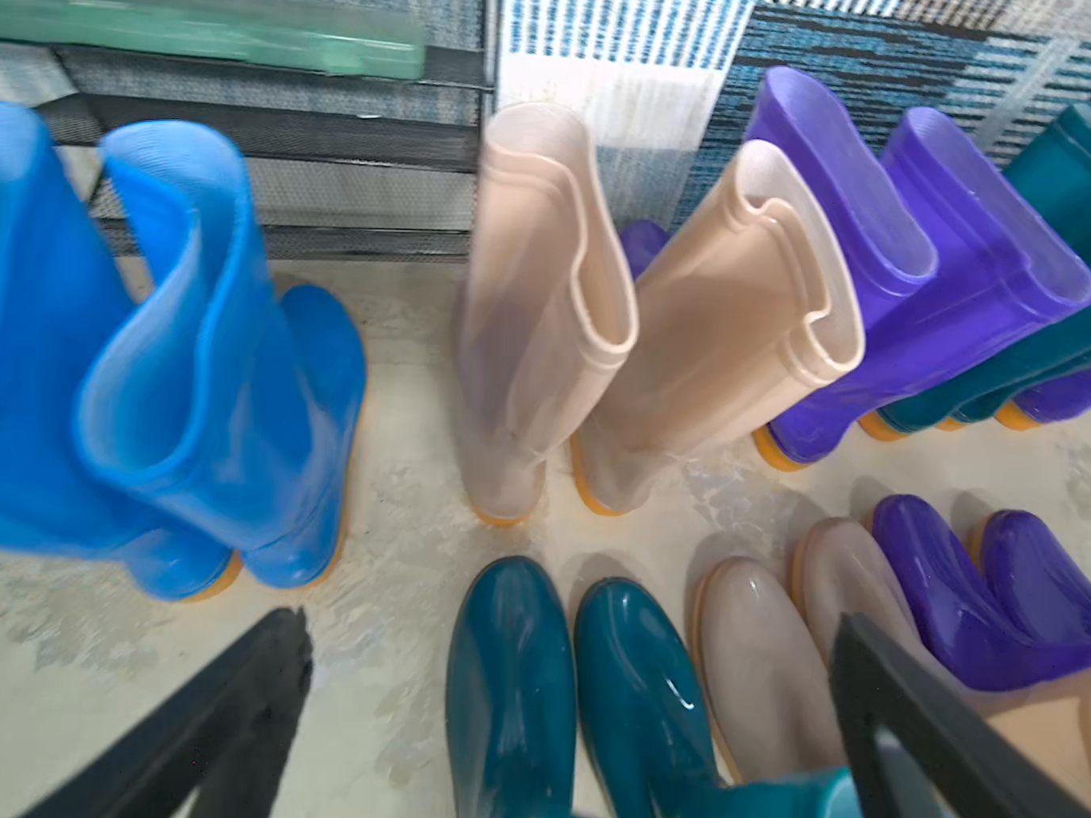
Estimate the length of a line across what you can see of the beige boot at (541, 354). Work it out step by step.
Physical span ≈ 26.7 cm
Edges: (516, 521), (578, 117)
Span in the image = √((578 − 516)² + (521 − 117)²) = 409 px
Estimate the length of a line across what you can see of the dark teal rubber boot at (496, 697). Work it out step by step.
Physical span ≈ 8.1 cm
Edges: (446, 703), (574, 688)
Span in the image = √((574 − 446)² + (703 − 688)²) = 129 px
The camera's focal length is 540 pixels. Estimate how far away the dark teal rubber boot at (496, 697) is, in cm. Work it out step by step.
Depth = focal length × physical span ÷ span in the image = 540 × 8.1 ÷ 129 = 33.9 cm
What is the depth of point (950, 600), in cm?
40.8
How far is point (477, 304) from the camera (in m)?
0.337
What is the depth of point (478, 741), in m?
0.303
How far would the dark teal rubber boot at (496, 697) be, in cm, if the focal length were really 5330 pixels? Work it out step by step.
Depth = focal length × physical span ÷ span in the image = 5330 × 8.1 ÷ 129 = 334.7 cm
